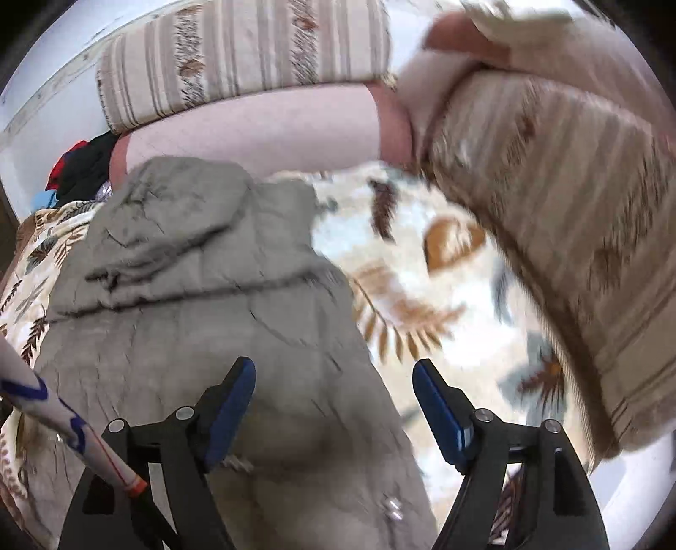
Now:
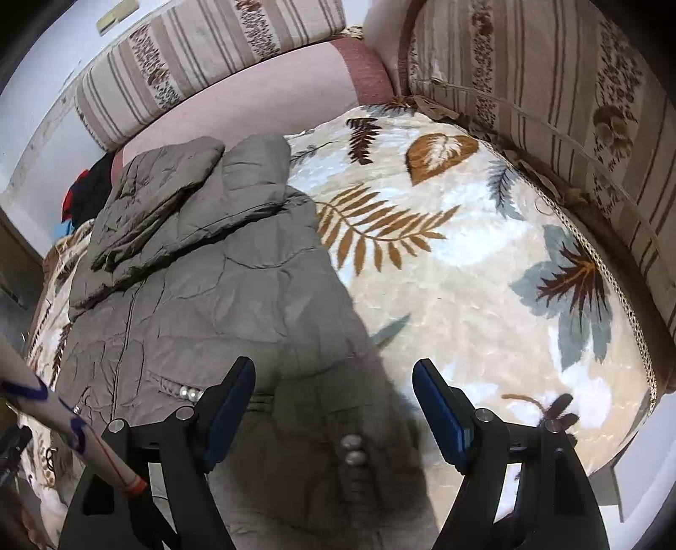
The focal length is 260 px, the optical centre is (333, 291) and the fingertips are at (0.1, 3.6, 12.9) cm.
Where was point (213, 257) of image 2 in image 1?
[238, 312]
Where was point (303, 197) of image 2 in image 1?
[338, 273]
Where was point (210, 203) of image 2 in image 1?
[241, 254]
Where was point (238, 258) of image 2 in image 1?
[270, 324]
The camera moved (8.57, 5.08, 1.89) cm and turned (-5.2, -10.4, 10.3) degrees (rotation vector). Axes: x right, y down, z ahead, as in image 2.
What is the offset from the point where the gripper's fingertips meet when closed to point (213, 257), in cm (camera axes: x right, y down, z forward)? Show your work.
Same point in image 1: (238, 312)
Lens distortion: too large to triangulate
Depth ≈ 26.5 cm
Right of the camera ≈ -13.4 cm
Down from the camera ≈ -3.9 cm
Offset = (right, down, depth) − fingertips = (-13.4, -3.9, 26.5) − (0.1, 3.6, 12.9) = (-13.5, -7.5, 13.6) cm
Between the fingers? no
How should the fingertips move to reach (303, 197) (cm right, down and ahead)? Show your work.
Same point in image 1: (338, 273)
Lens distortion: small
With the camera's turn undone = (338, 273) rotated by (5.2, 10.4, -10.3) degrees = (380, 244)
Disparity in x = 380 − 303 = 77 px
Pixels from centre = 380 − 333 = 47 px
Depth = (focal length × move right − pixels from centre × move ahead) ÷ disparity = (260 × 8.57 − 47 × 1.89) ÷ 77 = (2228.2 − 88.83) ÷ 77 = 2139.37 ÷ 77 = 27.8 cm
Right of the camera ≈ -3.4 cm
Down from the camera ≈ -10.6 cm
Offset = (right, down, depth) − fingertips = (-3.4, -10.6, 27.8) − (0.1, 3.6, 12.9) = (-3.5, -14.2, 14.9) cm
Between the fingers? no
